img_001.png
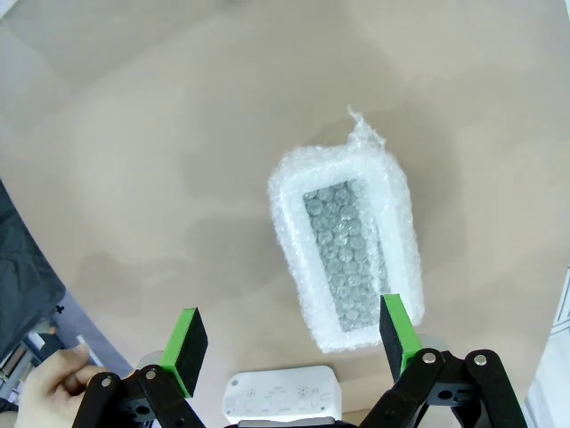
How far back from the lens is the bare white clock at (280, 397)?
around 32.9 centimetres

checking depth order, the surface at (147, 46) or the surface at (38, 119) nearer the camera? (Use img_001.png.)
the surface at (147, 46)

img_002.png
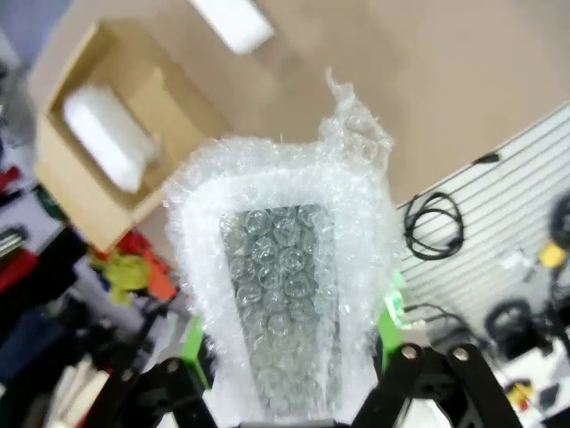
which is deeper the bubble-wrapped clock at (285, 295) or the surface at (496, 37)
the surface at (496, 37)

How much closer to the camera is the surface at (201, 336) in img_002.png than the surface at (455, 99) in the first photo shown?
8.3 centimetres

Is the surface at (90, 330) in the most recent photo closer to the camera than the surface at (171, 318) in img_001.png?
nope

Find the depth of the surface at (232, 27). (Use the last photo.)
around 31.2 centimetres

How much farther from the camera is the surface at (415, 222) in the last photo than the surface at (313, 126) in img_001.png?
37.6 centimetres

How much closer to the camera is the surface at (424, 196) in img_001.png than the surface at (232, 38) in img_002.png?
7.5 centimetres

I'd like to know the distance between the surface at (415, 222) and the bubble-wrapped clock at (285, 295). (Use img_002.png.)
around 55.1 centimetres

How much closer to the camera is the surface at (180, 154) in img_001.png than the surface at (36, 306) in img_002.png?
76.0 centimetres

